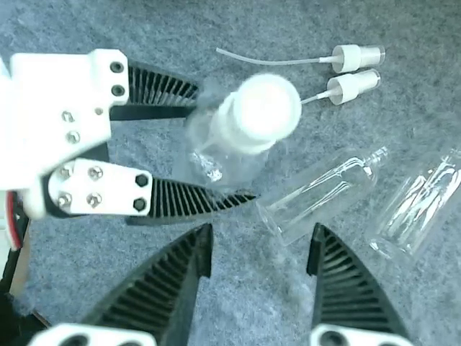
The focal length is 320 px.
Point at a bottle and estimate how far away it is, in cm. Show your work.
Location: (320, 191)
Edge pixels: (267, 226), (387, 149)
Span in pixels = √((387 - 267)² + (226 - 149)²) = 143 px
Real span ≈ 12.4 cm
Depth = focal length × real span / span in pixels = 320 × 12.4 / 143 = 27.7 cm
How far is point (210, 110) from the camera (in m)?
0.143
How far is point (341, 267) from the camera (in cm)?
10.0
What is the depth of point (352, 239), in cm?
26.7
